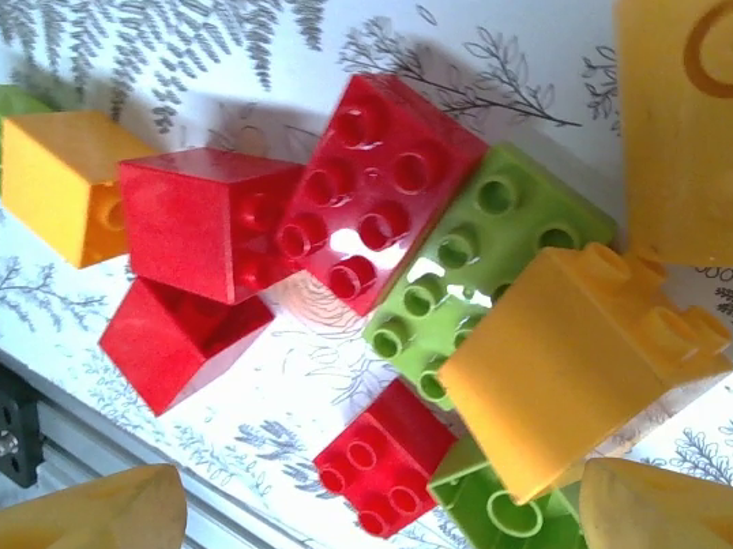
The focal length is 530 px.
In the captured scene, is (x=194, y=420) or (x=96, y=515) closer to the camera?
(x=96, y=515)

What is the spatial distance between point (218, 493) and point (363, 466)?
0.342ft

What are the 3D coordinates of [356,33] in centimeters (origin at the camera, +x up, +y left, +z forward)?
(5.9, 0.2, 13.0)

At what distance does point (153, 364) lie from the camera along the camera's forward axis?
0.524 feet

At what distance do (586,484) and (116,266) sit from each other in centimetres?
18.2

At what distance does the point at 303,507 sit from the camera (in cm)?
19.7

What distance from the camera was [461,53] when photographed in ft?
0.391

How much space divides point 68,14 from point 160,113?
0.155 feet

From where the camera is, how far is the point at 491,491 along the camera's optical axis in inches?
5.32

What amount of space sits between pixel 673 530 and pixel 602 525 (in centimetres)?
2.1

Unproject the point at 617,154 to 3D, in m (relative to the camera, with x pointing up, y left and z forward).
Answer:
(0.025, -0.053, 0.110)

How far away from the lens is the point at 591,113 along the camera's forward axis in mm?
110

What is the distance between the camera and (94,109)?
0.602ft

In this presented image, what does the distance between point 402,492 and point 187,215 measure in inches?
3.65

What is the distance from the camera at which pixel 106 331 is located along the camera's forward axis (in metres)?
0.168

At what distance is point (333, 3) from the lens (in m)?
0.130

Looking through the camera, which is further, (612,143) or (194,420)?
(194,420)

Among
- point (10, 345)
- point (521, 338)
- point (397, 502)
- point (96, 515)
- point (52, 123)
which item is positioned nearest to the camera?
point (96, 515)

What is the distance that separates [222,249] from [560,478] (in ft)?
0.295

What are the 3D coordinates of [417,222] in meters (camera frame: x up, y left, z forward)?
(0.011, -0.011, 0.116)

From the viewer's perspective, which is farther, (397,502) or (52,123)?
(52,123)

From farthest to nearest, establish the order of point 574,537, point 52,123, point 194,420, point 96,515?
1. point 194,420
2. point 52,123
3. point 574,537
4. point 96,515

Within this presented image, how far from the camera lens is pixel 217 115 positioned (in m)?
0.158
